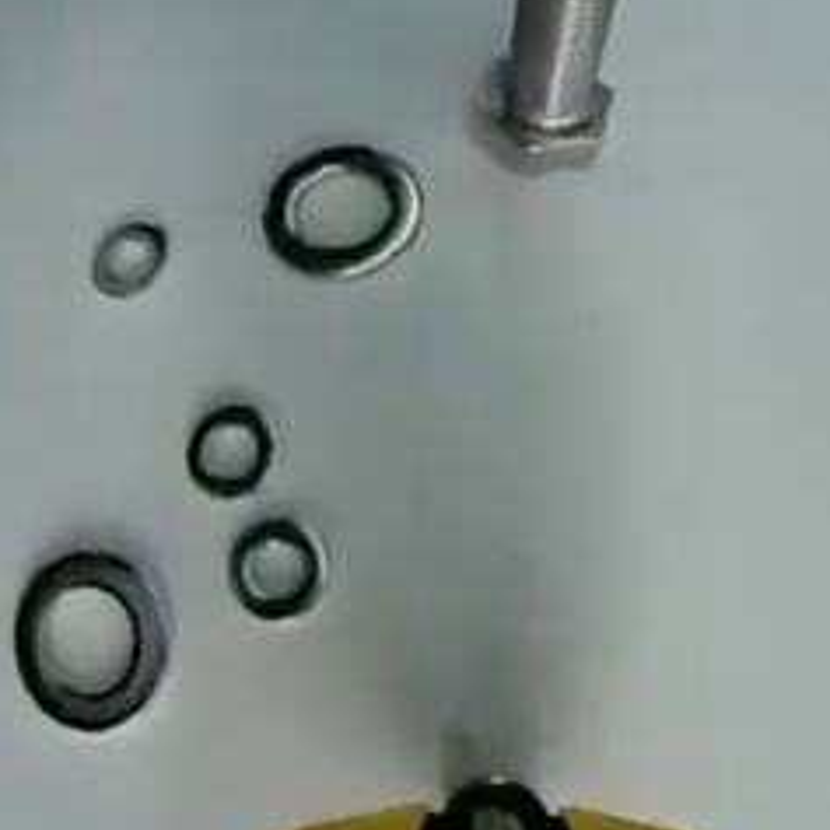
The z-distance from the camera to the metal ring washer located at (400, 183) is 16 centimetres.
